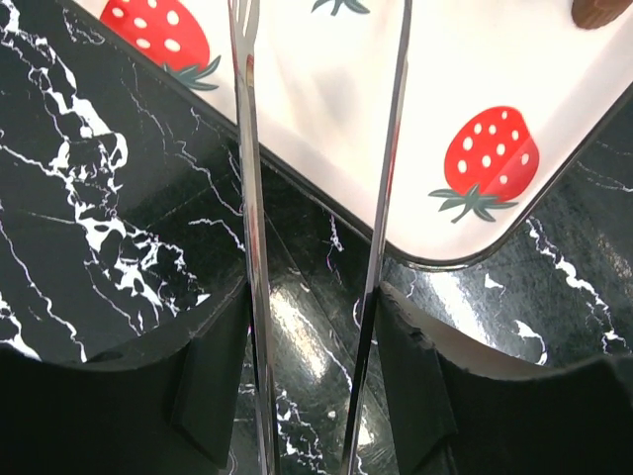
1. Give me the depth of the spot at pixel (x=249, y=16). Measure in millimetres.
210 millimetres.
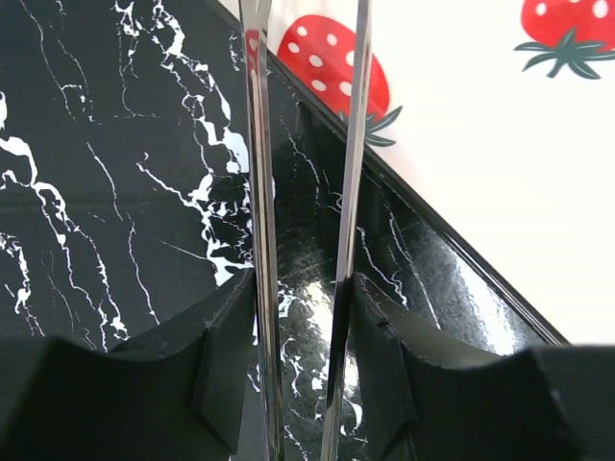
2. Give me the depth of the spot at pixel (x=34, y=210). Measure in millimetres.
254 millimetres.
